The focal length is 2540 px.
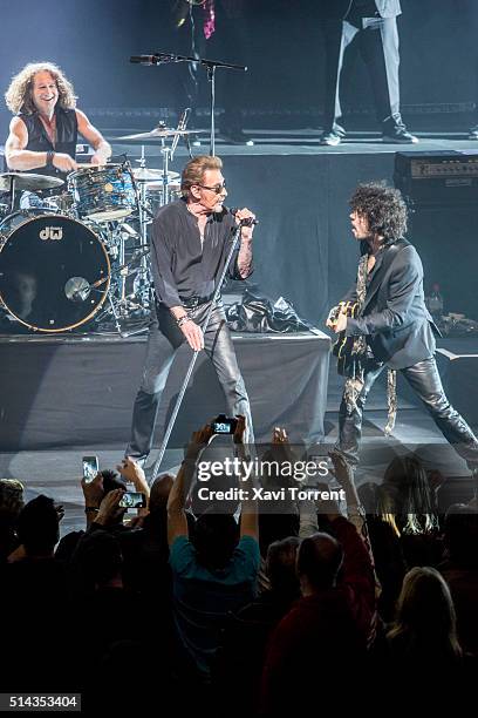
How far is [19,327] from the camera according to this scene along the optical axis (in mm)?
17469

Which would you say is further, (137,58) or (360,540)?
(137,58)

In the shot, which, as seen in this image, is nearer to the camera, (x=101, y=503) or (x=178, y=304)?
(x=101, y=503)

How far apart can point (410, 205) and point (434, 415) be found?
4512 millimetres

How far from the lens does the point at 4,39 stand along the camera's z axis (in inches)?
815

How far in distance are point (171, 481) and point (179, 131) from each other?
9.64 m

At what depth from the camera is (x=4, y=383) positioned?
16.9 meters

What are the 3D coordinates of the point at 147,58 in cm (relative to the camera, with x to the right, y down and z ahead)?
(-61, -199, 1684)

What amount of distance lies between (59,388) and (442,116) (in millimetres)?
6512

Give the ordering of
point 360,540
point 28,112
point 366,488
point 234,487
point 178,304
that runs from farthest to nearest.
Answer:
point 28,112 → point 178,304 → point 234,487 → point 366,488 → point 360,540

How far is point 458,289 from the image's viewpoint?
20500 mm

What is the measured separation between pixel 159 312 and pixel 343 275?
5.48 meters

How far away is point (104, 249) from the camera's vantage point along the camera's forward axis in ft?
56.0

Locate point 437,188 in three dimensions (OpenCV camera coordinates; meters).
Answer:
(1.56, -1.34, 19.91)

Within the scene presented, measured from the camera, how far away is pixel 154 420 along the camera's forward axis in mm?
15484

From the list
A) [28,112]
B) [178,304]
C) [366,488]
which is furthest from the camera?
[28,112]

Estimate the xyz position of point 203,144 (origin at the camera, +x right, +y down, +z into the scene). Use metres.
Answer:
(-0.29, -1.75, 20.78)

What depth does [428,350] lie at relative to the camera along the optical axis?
15.7m

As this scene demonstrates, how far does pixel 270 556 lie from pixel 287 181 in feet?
41.7

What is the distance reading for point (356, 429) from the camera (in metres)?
16.0

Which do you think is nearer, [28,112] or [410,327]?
[410,327]

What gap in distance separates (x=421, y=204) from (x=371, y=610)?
42.5ft

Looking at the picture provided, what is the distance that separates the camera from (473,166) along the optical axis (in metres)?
19.9
